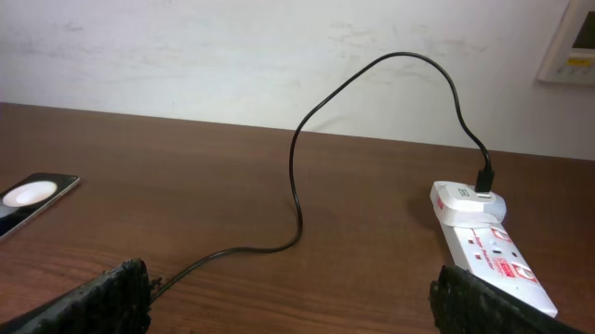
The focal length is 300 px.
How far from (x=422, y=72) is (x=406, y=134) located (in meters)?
0.121

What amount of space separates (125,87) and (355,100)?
0.484m

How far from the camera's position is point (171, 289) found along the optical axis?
285 mm

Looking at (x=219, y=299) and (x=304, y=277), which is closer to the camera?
(x=219, y=299)

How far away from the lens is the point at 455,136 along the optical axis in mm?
593

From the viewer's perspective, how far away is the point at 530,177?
1.651ft

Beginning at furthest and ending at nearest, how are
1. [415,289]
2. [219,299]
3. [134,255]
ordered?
[134,255] → [415,289] → [219,299]

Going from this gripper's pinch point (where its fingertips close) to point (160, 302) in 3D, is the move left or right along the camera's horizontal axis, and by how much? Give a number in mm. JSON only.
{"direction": "left", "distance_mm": 122}

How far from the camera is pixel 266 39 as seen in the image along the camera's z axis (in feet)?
1.825

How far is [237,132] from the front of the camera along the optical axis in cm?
61.4

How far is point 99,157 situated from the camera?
1.646 feet

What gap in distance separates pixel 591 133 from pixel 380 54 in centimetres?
41.7

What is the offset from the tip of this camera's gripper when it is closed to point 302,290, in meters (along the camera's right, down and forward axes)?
(0.008, 0.086, 0.196)

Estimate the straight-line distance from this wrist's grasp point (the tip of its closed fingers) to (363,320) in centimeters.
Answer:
20.9

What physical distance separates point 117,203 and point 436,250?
1.319ft

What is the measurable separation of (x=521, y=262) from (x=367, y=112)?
368 mm

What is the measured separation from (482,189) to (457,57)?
0.956 feet

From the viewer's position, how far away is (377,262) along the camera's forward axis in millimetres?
327

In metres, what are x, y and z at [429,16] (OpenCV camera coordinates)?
(0.227, -0.251, 0.501)

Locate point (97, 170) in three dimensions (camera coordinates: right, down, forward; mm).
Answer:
(-306, 7, 464)

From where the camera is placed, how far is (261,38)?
556mm

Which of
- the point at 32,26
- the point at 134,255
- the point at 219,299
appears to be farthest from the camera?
the point at 32,26

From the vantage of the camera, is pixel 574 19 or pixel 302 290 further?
pixel 574 19

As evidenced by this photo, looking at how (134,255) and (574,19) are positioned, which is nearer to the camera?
(134,255)

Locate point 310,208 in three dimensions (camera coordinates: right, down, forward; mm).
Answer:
(22, 57, 405)

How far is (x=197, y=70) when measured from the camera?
60.2 centimetres

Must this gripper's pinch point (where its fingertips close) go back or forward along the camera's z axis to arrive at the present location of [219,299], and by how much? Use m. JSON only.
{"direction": "forward", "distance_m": 0.184}
